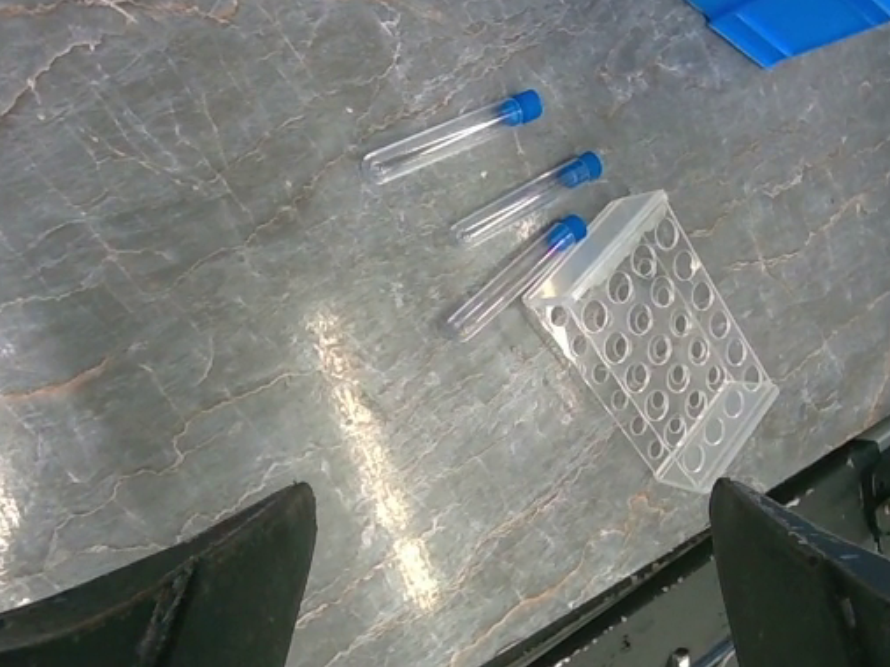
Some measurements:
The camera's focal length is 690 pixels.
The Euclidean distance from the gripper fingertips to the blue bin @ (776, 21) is 12.6 inches.
